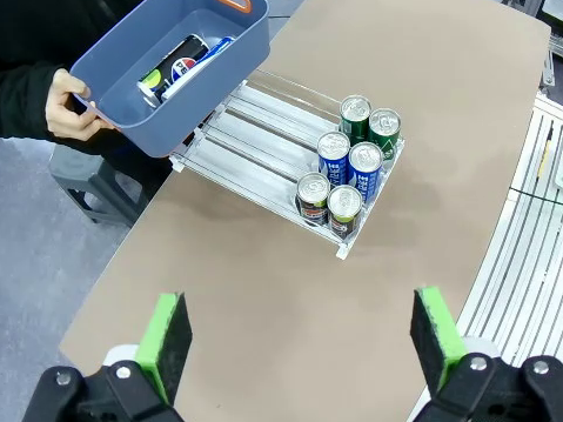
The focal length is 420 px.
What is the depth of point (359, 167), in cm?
62.6
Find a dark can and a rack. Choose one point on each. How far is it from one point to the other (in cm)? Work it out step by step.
Dark can: pixel (344, 199), depth ≈ 62.3 cm
Rack: pixel (254, 146), depth ≈ 81.7 cm
Difference in the image plane ≈ 17.9 cm
Depth difference = 81.7 − 62.3 = 19.4 cm
Straight-line distance = √(difference in the image plane² + depth difference²) = √(17.9² + 19.4²) = 26.4 cm
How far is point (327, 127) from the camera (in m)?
0.821
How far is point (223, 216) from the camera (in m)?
0.761
